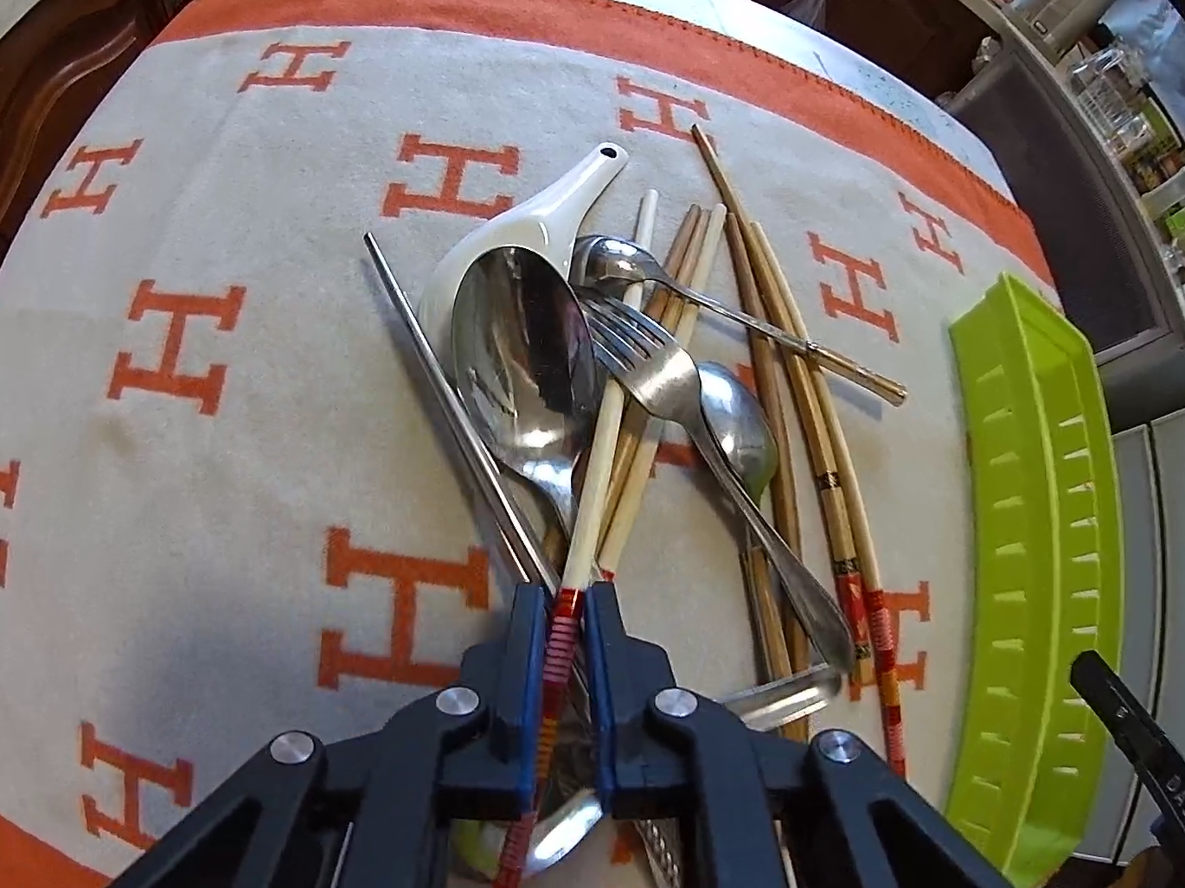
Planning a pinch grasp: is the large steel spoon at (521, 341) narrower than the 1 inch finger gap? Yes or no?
no
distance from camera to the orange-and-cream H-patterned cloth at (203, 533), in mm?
approx. 128 millimetres
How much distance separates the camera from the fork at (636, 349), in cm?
approx. 14.8 centimetres
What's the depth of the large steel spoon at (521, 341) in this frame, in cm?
approx. 13.8 centimetres
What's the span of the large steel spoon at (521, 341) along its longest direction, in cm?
approx. 7.3 centimetres
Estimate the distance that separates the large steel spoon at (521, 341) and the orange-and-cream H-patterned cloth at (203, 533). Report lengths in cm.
approx. 10.7 centimetres
